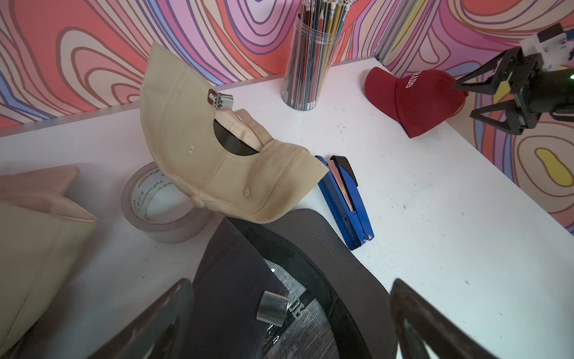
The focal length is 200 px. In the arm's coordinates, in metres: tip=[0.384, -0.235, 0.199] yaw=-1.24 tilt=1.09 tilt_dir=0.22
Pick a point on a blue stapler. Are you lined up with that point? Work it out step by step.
Blue stapler: pixel (337, 185)
Going straight down, the gripper lands at: (269, 303)
Offset right in the picture: about 0.119 m
Offset up in the picture: about 0.169 m
Picture right, in the arm's axes = (cos(yaw), sin(yaw)) = (cos(-1.24), sin(-1.24)) = (0.325, -0.946)
Picture up, in the arm's axes = (-sin(yaw), cos(yaw)) = (0.946, 0.325)
Move = offset right * picture right + offset up * picture up = 0.119 * (0.325, -0.946) + 0.169 * (0.946, 0.325) = (0.199, -0.058) m
Goal = tip + move = (0.384, -0.235) + (0.199, -0.058) = (0.583, -0.293) m
Length of the move = sqrt(0.199^2 + (-0.058)^2) = 0.207 m
Lined up (within 0.02 m)? 0.207 >= 0.02, so no
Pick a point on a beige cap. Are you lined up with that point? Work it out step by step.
Beige cap: pixel (252, 187)
Going straight down, the gripper lands at: (269, 303)
Offset right in the picture: about -0.021 m
Offset up in the picture: about 0.124 m
Picture right, in the arm's axes = (cos(yaw), sin(yaw)) = (cos(-1.24), sin(-1.24)) = (0.325, -0.946)
Picture up, in the arm's axes = (-sin(yaw), cos(yaw)) = (0.946, 0.325)
Move = offset right * picture right + offset up * picture up = -0.021 * (0.325, -0.946) + 0.124 * (0.946, 0.325) = (0.110, 0.060) m
Goal = tip + move = (0.384, -0.235) + (0.110, 0.060) = (0.494, -0.175) m
Length of the move = sqrt(0.110^2 + 0.060^2) = 0.125 m
Lined up (within 0.02 m)? 0.125 >= 0.02, so no
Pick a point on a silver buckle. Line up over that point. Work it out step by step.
Silver buckle: pixel (220, 100)
Going straight down, the gripper lands at: (269, 303)
Offset right in the picture: about -0.075 m
Offset up in the picture: about 0.218 m
Picture right, in the arm's axes = (cos(yaw), sin(yaw)) = (cos(-1.24), sin(-1.24)) = (0.325, -0.946)
Picture up, in the arm's axes = (-sin(yaw), cos(yaw)) = (0.946, 0.325)
Move = offset right * picture right + offset up * picture up = -0.075 * (0.325, -0.946) + 0.218 * (0.946, 0.325) = (0.182, 0.142) m
Goal = tip + move = (0.384, -0.235) + (0.182, 0.142) = (0.566, -0.093) m
Length of the move = sqrt(0.182^2 + 0.142^2) = 0.231 m
Lined up before the move (within 0.02 m)? 0.231 >= 0.02, so no
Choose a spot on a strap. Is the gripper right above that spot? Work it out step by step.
Strap: pixel (262, 133)
Going straight down, the gripper lands at: (269, 303)
Offset right in the picture: about -0.015 m
Offset up in the picture: about 0.211 m
Picture right, in the arm's axes = (cos(yaw), sin(yaw)) = (cos(-1.24), sin(-1.24)) = (0.325, -0.946)
Picture up, in the arm's axes = (-sin(yaw), cos(yaw)) = (0.946, 0.325)
Move = offset right * picture right + offset up * picture up = -0.015 * (0.325, -0.946) + 0.211 * (0.946, 0.325) = (0.195, 0.083) m
Goal = tip + move = (0.384, -0.235) + (0.195, 0.083) = (0.579, -0.152) m
Length of the move = sqrt(0.195^2 + 0.083^2) = 0.212 m
Lined up (within 0.02 m)? 0.212 >= 0.02, so no
